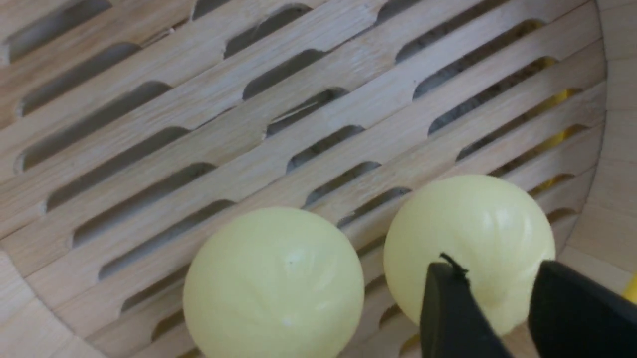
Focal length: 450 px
1. Check whether the distance from the camera to the point at (7, 59) exceeds 5.7 centimetres.
yes
2. Check whether the distance from the camera to the point at (577, 217) exceeds 13 centimetres.
yes
3. Check whether the distance from the camera to the point at (527, 78) exceeds 7.8 centimetres.
yes
4. Check whether the distance from the camera to the point at (389, 124) exceeds 30 centimetres.
no
